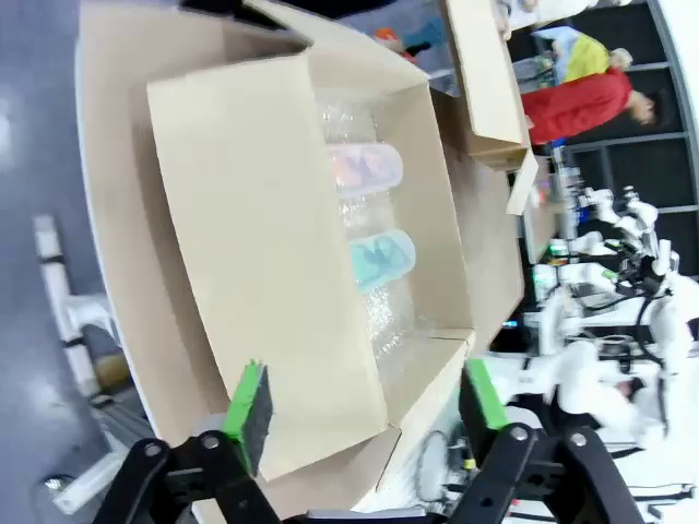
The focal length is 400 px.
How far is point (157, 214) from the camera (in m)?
0.29
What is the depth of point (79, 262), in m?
1.01
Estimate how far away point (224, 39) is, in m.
0.34
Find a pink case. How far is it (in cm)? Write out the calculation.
Location: (367, 170)
Endpoints: (363, 143), (372, 192)
Span in pixels = √((372 − 363)² + (192 − 143)²) = 50 px
Physical span ≈ 6.2 cm
Distance from the camera = focal length × physical span ÷ span in pixels = 400 × 6.2 ÷ 50 = 49.6 cm
